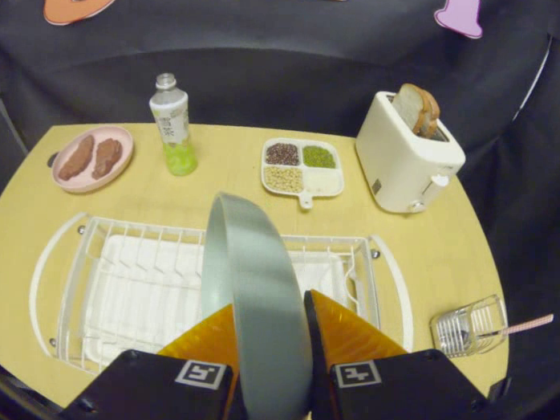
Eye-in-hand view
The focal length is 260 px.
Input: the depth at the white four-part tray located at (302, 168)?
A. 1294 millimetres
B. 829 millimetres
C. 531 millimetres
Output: C
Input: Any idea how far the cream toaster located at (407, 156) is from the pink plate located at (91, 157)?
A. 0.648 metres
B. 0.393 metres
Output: A
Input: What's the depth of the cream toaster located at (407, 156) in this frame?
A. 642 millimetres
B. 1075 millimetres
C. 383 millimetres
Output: C
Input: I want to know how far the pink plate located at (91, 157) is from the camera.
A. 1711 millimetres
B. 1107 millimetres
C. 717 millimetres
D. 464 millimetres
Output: D
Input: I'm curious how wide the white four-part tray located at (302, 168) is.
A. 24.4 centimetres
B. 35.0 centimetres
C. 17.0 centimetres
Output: C
